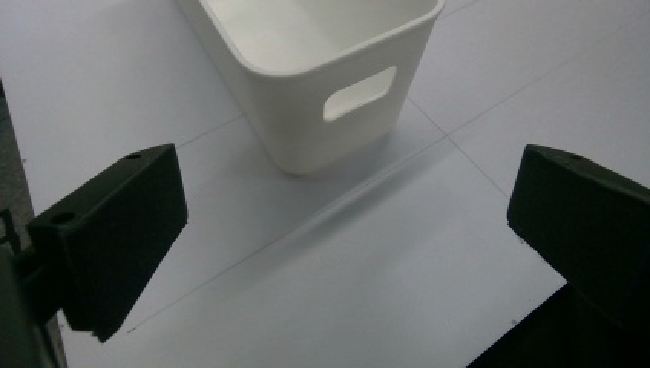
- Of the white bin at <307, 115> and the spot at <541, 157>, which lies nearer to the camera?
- The spot at <541, 157> is closer.
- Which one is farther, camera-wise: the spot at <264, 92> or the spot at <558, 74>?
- It's the spot at <558, 74>.
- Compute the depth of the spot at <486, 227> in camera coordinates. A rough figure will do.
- Roughly 8 inches.
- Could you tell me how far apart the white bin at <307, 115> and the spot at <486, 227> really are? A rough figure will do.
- About 5 inches.
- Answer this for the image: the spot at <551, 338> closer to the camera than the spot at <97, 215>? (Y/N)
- N
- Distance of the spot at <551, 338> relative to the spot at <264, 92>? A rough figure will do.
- Around 7 inches.
